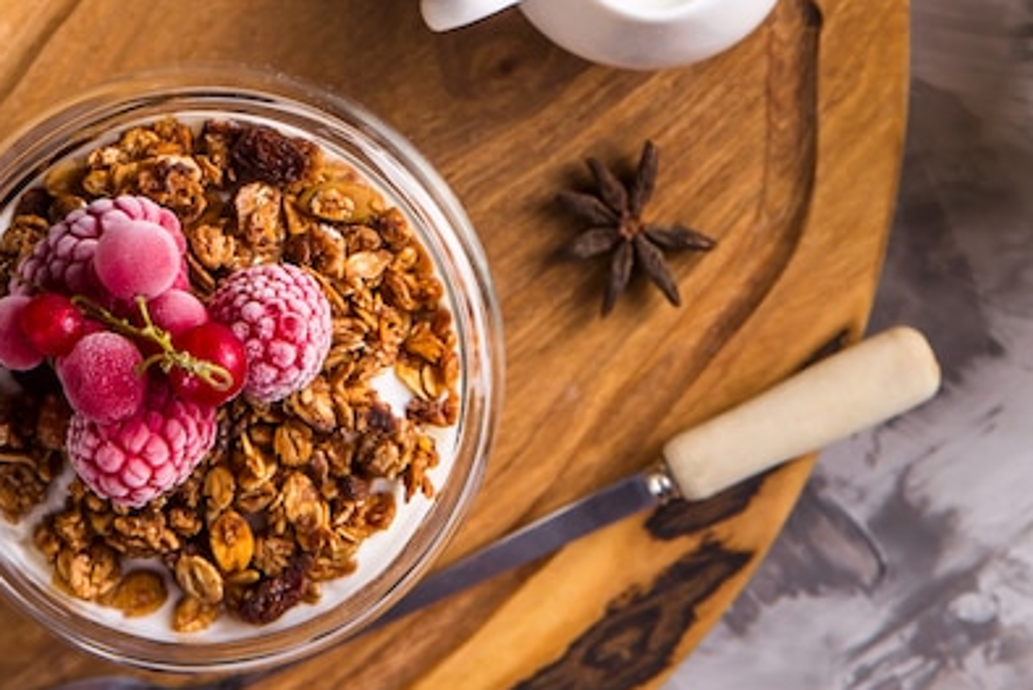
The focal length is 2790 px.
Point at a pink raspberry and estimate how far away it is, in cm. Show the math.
Pixel: (82, 242)
Edges: (14, 284), (163, 205)
Span in pixels = sqrt((163 - 14)^2 + (284 - 205)^2) = 169 px
True span ≈ 2.5 cm
Depth = focal length * true span / span in pixels = 2790 * 2.5 / 169 = 41.3 cm
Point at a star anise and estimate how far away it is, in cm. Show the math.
Pixel: (627, 229)
Edges: (588, 161), (675, 305)
Span in pixels = sqrt((675 - 588)^2 + (305 - 161)^2) = 168 px
True span ≈ 2.8 cm
Depth = focal length * true span / span in pixels = 2790 * 2.8 / 168 = 46.5 cm
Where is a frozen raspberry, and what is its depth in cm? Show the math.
Pixel: (142, 449)
Edges: (74, 468), (216, 428)
Span in pixels = sqrt((216 - 74)^2 + (468 - 428)^2) = 148 px
True span ≈ 2.1 cm
Depth = focal length * true span / span in pixels = 2790 * 2.1 / 148 = 39.6 cm
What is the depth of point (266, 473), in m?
0.430
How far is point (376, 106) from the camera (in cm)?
46.9
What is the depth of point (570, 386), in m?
0.474
